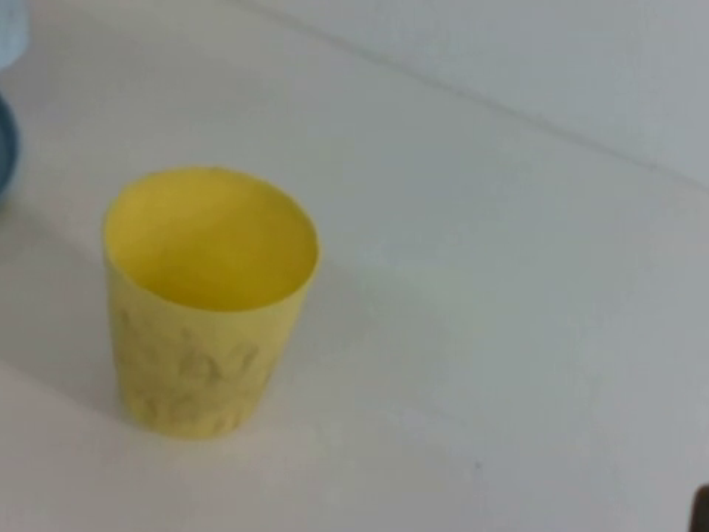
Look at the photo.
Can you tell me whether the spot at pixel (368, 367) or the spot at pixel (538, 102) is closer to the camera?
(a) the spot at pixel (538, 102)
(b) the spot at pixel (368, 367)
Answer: b
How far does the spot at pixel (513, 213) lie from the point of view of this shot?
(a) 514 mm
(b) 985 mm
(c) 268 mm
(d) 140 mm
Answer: a
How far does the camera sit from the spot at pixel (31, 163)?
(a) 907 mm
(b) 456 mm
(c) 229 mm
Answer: b
